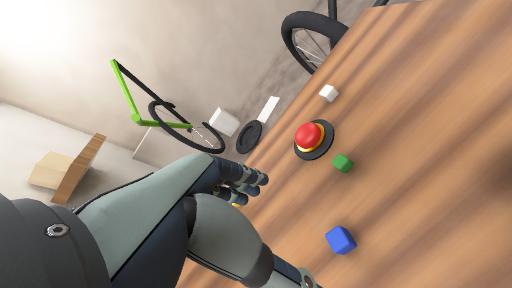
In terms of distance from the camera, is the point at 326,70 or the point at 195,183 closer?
the point at 195,183

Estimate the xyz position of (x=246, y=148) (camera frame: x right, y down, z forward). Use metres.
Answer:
(-0.095, 0.045, 1.937)

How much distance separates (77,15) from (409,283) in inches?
100.70

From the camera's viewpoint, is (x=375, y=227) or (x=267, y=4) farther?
(x=267, y=4)

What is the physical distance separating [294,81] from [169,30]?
1.340 m

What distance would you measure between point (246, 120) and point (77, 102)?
1728 mm

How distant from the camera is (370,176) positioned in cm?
21.2

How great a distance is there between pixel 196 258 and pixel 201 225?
1.3 cm

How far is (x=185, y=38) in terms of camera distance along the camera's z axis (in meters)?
2.009

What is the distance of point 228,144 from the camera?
93.79 inches

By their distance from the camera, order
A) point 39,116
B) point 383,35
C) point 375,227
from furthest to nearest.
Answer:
point 39,116
point 383,35
point 375,227

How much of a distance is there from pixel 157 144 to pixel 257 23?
178.8 centimetres

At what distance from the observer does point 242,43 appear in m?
2.209

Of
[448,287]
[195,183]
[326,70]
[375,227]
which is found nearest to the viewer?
[195,183]

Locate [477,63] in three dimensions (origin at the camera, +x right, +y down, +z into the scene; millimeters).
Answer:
(210, -76, 185)

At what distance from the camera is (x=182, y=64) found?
2.111 m

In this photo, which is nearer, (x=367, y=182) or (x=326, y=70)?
(x=367, y=182)

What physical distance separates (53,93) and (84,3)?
0.886 m

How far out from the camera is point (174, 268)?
0.061 meters

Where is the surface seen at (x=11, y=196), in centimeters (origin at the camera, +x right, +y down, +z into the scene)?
(-156.6, 33.6, 124.6)

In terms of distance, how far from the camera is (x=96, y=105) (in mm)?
2028

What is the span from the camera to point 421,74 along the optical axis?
0.219m

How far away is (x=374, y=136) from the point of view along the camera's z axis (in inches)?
8.98
